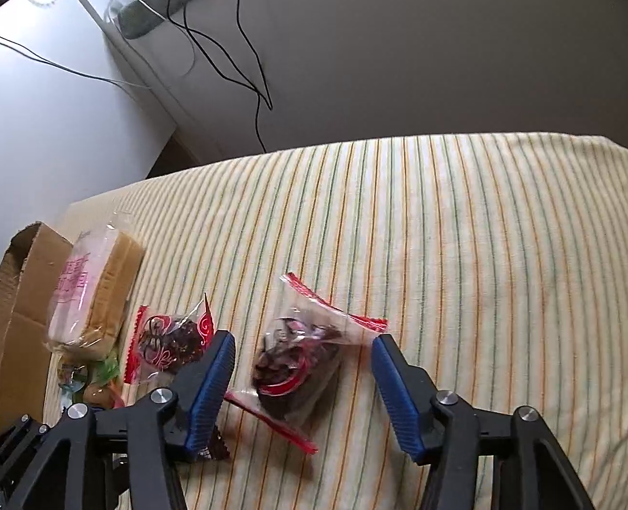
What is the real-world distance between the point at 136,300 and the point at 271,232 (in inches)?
4.78

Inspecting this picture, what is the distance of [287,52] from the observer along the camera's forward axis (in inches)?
15.94

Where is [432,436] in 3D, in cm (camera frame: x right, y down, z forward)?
(3.1, 4.6, 6.1)

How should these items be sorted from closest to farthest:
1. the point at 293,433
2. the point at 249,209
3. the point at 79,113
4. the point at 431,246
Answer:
the point at 293,433
the point at 431,246
the point at 249,209
the point at 79,113

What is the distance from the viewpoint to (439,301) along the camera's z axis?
136 millimetres

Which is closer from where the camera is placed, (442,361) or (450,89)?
(442,361)

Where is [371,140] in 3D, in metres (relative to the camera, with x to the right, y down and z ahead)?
(0.043, -0.084, 0.205)

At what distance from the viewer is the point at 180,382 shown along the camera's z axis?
2.98 inches

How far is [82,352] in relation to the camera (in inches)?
6.20

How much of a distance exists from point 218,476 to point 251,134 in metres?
0.606

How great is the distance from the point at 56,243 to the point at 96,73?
387mm

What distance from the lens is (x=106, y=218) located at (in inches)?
10.76

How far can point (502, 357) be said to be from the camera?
0.369 ft

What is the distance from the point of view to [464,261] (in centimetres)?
14.1

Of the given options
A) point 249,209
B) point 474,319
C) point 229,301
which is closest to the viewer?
point 474,319

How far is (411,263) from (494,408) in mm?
86

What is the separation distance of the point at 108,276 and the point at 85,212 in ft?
0.700

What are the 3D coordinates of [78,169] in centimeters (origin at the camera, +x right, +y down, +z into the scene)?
(-40.9, -15.5, 38.4)

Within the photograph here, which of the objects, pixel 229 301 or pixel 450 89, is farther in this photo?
pixel 450 89

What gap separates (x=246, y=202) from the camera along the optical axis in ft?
0.692

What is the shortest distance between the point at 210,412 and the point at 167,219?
20.1 cm

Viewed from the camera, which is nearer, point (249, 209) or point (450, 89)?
point (249, 209)

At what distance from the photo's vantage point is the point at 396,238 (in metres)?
0.161
